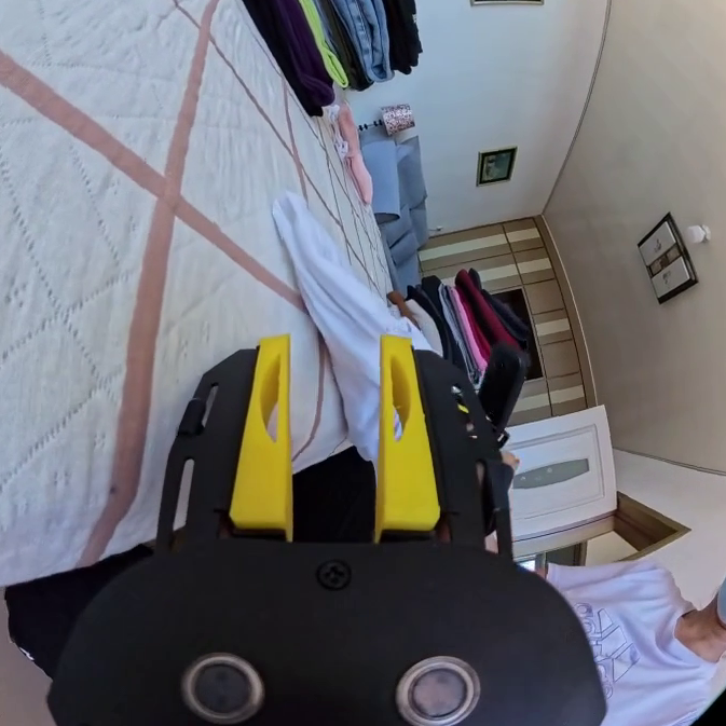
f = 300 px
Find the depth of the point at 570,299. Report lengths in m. 3.43
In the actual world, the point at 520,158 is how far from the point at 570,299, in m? 1.87
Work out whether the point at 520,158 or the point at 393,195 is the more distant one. point at 520,158
